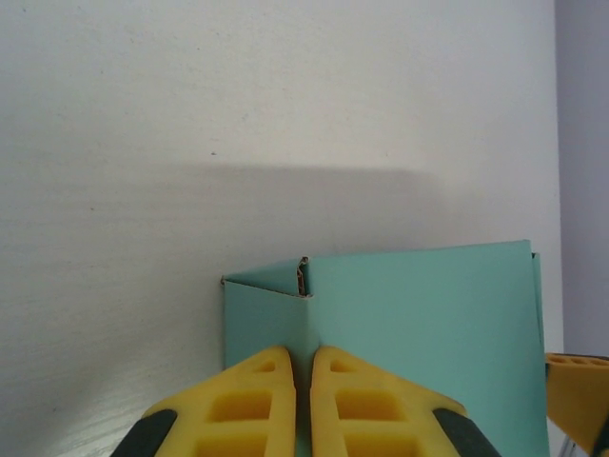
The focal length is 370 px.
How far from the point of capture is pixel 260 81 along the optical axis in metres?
0.13

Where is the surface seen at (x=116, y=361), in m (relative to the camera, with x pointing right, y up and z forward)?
(-0.047, -0.034, 0.094)

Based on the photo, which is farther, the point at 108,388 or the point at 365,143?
the point at 365,143

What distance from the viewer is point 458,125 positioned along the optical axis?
258 mm

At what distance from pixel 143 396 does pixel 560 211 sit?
635mm

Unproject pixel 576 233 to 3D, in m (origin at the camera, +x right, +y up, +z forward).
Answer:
(0.405, -0.008, 0.543)

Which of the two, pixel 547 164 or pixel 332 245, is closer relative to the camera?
pixel 332 245

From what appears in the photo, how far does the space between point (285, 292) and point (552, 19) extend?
61.8 centimetres

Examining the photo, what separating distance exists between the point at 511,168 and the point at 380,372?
344mm

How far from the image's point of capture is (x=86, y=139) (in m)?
0.09

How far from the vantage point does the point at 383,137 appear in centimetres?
18.7

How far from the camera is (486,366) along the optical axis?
0.438ft

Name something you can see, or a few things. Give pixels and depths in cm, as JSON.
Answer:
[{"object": "paper box", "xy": [419, 325], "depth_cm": 10.9}]

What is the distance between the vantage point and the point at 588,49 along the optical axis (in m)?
0.52

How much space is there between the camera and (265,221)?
131 mm

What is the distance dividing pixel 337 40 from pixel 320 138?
46 millimetres

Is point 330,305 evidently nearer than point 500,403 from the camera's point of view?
Yes

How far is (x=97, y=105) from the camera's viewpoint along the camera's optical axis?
92 millimetres
